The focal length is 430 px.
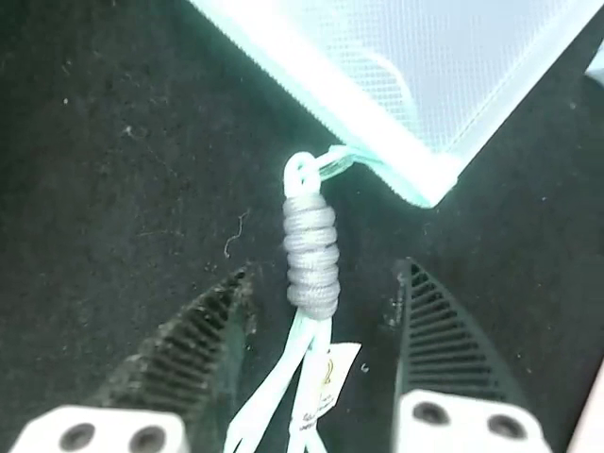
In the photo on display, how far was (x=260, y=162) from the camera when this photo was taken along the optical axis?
14.5 centimetres

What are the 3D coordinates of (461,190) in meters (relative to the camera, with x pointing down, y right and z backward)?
(-0.011, 0.058, -0.153)

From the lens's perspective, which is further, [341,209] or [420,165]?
[341,209]

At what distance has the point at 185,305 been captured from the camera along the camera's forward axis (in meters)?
0.149

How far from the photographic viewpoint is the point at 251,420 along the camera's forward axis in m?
0.146

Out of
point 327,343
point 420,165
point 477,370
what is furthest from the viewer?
point 327,343

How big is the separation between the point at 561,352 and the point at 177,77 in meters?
0.172

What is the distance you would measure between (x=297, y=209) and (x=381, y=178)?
0.119 ft

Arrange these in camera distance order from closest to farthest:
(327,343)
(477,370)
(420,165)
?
1. (477,370)
2. (420,165)
3. (327,343)

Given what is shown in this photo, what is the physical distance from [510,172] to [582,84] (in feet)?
0.131

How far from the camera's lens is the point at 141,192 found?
14.2 centimetres

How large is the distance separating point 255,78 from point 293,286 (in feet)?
0.227

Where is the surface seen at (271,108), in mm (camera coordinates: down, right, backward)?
(-38, -9, -143)

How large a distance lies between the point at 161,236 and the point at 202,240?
0.013 m

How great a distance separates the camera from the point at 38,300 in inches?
5.65

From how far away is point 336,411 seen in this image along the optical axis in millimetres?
159

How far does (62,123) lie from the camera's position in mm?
137

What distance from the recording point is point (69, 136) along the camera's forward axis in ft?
0.452

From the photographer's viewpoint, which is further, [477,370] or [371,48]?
[371,48]

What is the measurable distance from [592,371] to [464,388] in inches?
4.46

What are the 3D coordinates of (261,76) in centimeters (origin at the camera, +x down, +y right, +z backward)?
(-4.8, -1.2, -14.1)

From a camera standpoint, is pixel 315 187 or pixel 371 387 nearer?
pixel 315 187

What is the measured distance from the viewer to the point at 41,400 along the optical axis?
5.81 inches
